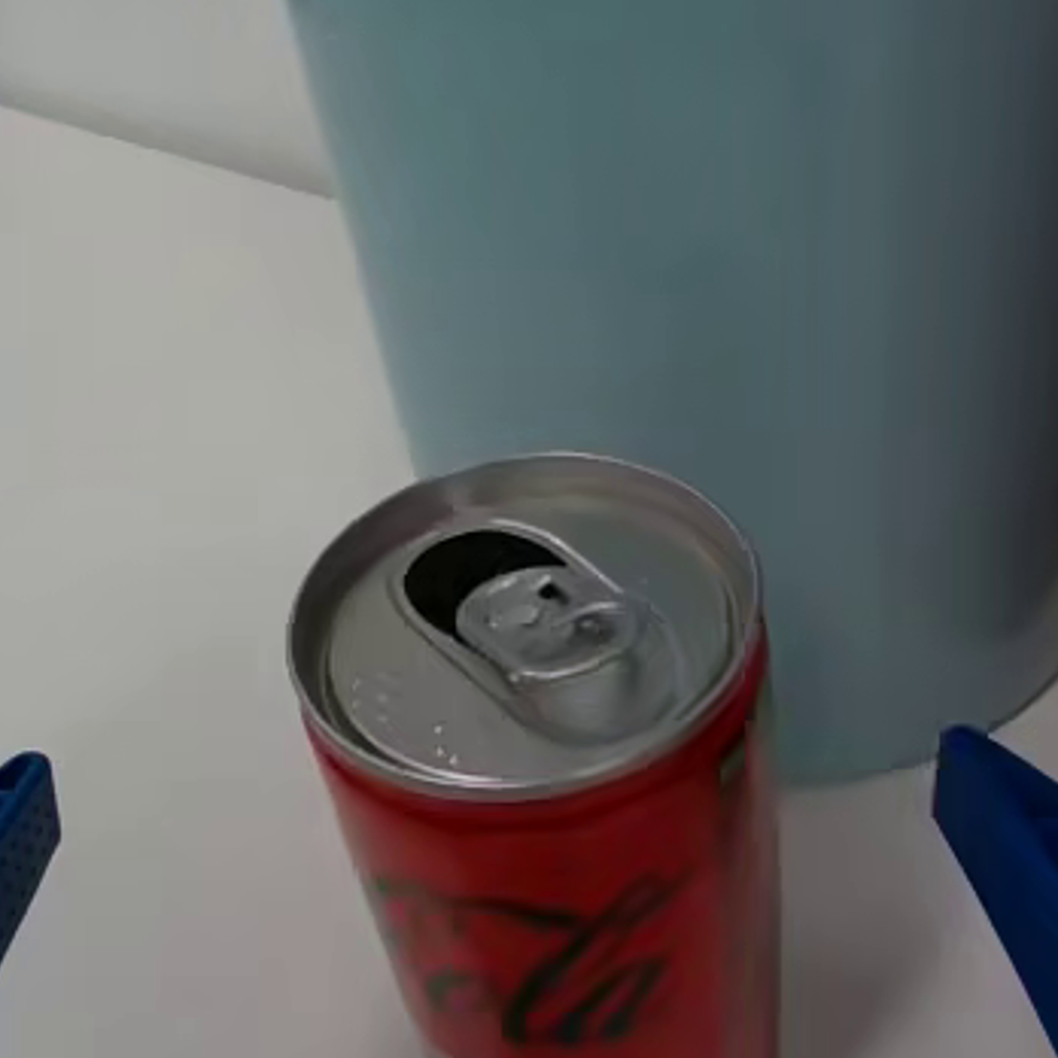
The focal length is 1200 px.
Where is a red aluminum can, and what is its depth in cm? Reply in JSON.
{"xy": [545, 855], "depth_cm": 11.4}
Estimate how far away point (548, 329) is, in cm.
18.0
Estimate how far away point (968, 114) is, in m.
0.151
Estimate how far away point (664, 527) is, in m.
0.136
